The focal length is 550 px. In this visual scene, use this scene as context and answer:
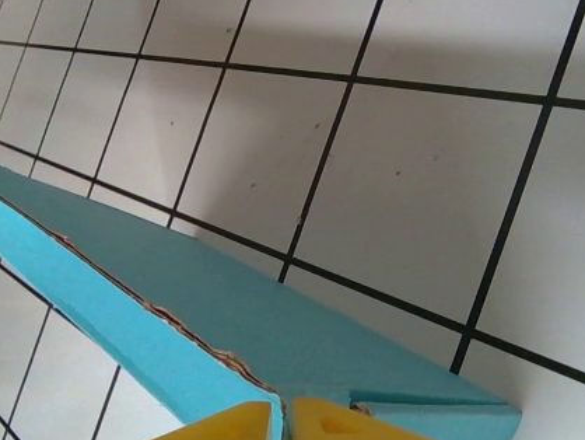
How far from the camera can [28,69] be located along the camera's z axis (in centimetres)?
52.5

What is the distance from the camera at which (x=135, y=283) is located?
0.14 meters

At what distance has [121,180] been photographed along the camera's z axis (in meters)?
0.40

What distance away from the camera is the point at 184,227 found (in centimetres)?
34.2

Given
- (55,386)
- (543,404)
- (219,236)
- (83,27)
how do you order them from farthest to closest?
(83,27)
(55,386)
(219,236)
(543,404)

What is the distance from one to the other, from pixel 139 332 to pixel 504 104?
0.594 ft

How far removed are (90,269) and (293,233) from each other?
5.50 inches

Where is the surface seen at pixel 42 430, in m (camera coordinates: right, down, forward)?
(-0.178, 0.150, 0.382)

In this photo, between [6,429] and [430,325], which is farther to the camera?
[6,429]

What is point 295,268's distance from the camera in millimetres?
286

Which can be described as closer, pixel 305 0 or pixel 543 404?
pixel 543 404

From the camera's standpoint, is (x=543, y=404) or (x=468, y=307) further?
(x=468, y=307)

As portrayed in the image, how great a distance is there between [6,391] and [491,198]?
0.39 metres

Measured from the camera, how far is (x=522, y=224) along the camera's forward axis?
226 mm

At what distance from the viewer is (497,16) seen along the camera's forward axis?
0.829ft

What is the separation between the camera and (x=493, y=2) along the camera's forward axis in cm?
25.5

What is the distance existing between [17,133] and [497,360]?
0.47 m

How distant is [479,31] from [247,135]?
0.14 metres

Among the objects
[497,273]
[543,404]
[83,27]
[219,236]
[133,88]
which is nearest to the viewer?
[543,404]

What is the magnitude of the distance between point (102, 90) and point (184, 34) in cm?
9.3

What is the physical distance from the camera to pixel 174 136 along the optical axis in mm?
370

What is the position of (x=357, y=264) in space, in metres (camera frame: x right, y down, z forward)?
(0.031, 0.021, 0.266)

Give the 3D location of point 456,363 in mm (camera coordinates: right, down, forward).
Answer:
(67, 59, 229)
